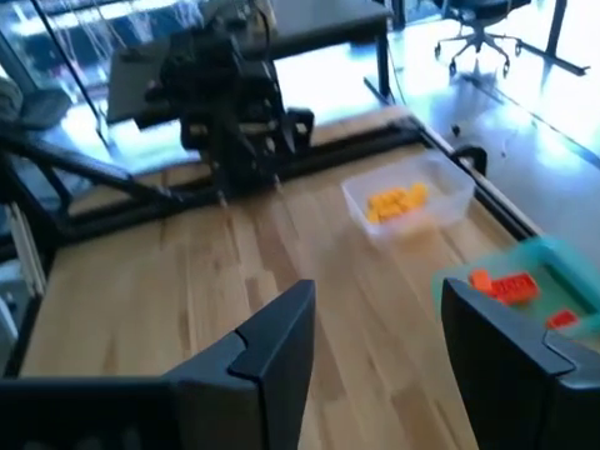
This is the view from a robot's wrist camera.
Question: How far from the camera would you say pixel column 401, row 88 is?
(a) 131 centimetres
(b) 86 centimetres
(c) 199 centimetres
(d) 303 centimetres
Answer: (d) 303 centimetres

Question: What's the z-distance of pixel column 156, row 310 from the camera?
(a) 36 centimetres
(b) 109 centimetres
(c) 188 centimetres
(d) 63 centimetres
Answer: (d) 63 centimetres

Question: Estimate the real-world distance between pixel column 244, row 80 and pixel column 566, row 186.
(a) 97 centimetres
(b) 193 centimetres
Answer: (b) 193 centimetres

Question: Camera distance of pixel column 473, row 364?
(a) 5 centimetres
(b) 8 centimetres
Answer: (b) 8 centimetres

Question: Which has more distance from the camera: pixel column 244, row 80 or pixel column 566, row 186?
(a) pixel column 244, row 80
(b) pixel column 566, row 186
Answer: (b) pixel column 566, row 186

Question: what depth is pixel column 420, row 274 at
(a) 37 centimetres
(b) 58 centimetres
(c) 24 centimetres
(d) 16 centimetres
Answer: (b) 58 centimetres

Question: What's the distance from my viewpoint to pixel column 30, row 64?
(a) 168 centimetres
(b) 318 centimetres
(c) 47 centimetres
(d) 89 centimetres
Answer: (b) 318 centimetres

